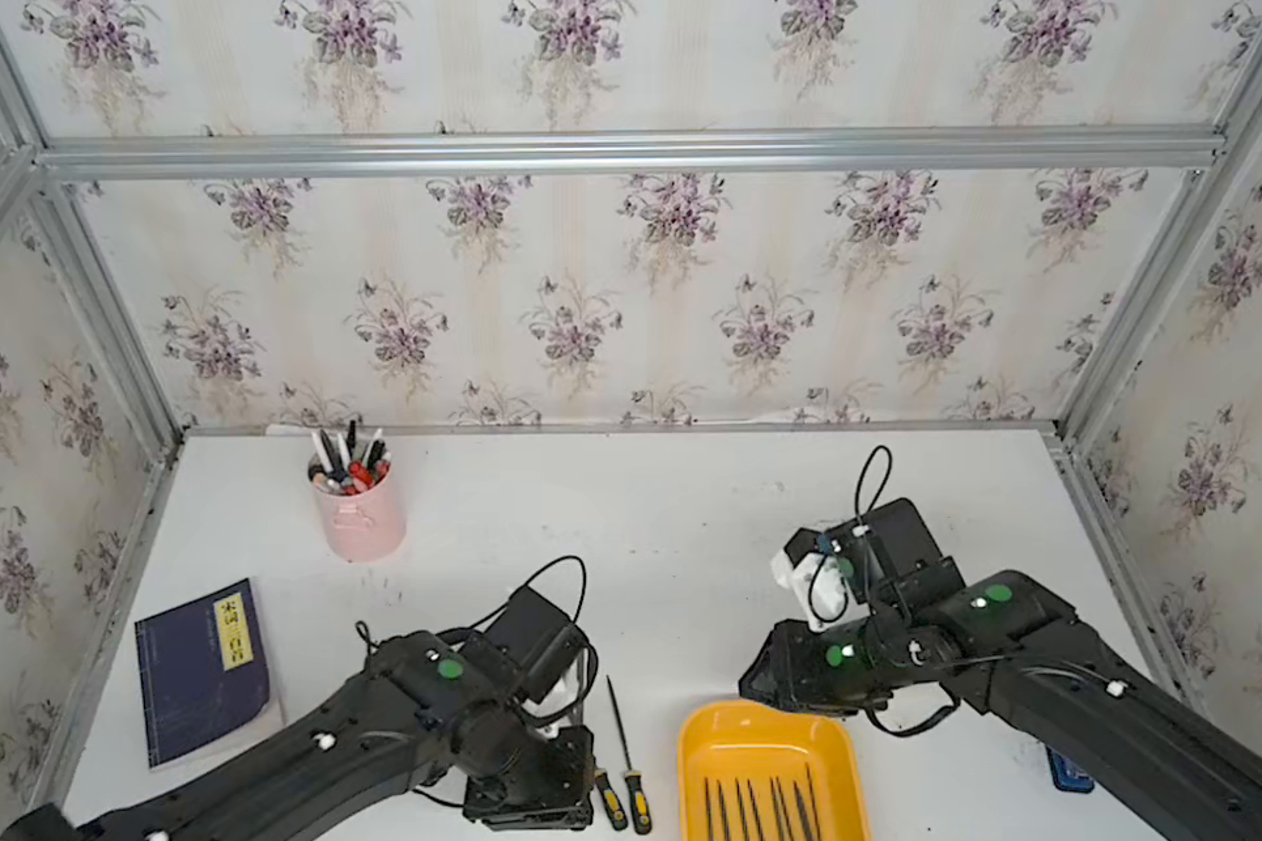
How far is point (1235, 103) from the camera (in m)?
0.937
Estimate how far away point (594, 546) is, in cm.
112.5
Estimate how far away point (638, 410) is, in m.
1.254
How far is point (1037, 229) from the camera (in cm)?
107.0
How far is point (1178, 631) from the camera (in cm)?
108.7
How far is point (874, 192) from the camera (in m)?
1.038
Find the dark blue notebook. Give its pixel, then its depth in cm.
(202, 658), 100.2 cm
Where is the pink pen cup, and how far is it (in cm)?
(368, 525), 103.8 cm
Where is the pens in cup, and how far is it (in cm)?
(344, 466), 106.3 cm
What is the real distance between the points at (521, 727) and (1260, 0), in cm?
93.6
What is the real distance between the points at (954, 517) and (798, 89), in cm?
52.2
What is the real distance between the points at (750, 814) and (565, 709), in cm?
30.7
